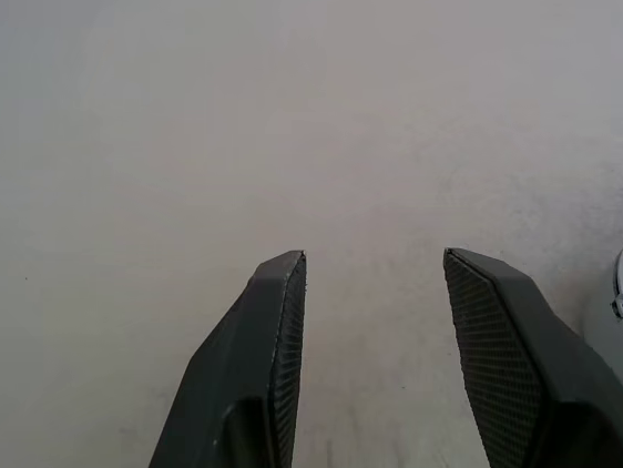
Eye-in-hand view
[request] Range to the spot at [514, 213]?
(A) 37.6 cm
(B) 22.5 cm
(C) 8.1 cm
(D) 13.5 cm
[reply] B
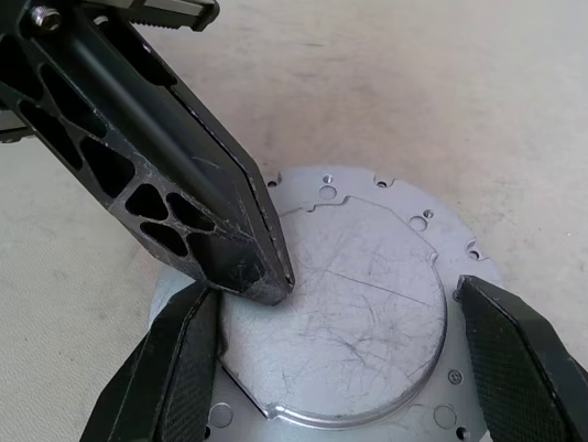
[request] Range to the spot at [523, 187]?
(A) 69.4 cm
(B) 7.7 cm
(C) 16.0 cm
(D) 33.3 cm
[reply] C
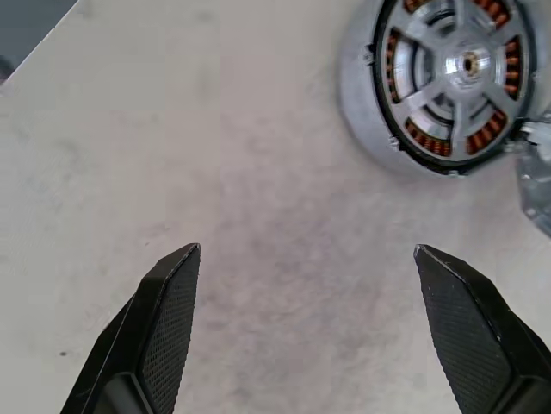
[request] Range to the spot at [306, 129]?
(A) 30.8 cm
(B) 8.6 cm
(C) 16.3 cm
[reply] C
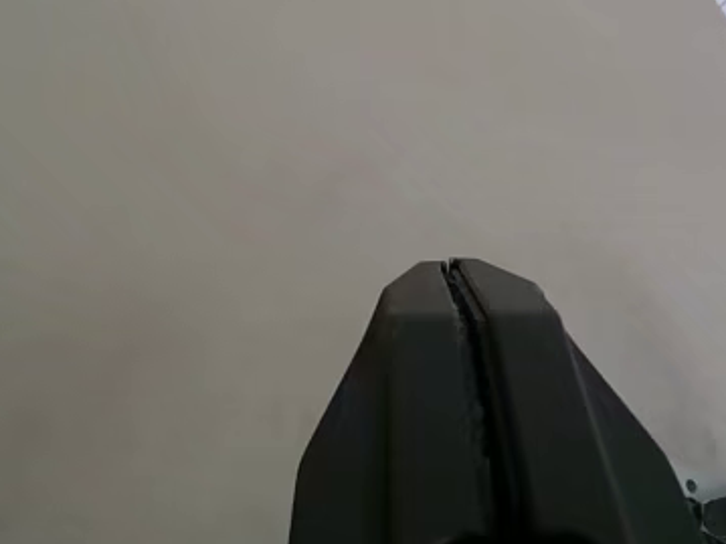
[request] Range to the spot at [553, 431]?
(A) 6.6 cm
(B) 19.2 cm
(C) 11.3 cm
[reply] A
